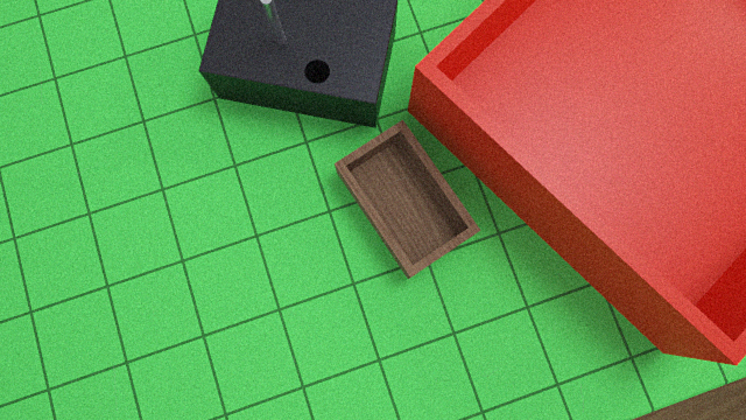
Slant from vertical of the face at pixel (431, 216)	90°
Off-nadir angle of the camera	10°
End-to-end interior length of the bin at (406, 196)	0.068 m
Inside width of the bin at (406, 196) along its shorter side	0.038 m
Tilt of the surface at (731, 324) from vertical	0°
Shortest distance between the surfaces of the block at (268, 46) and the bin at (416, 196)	0.011 m
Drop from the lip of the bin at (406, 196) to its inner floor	0.017 m
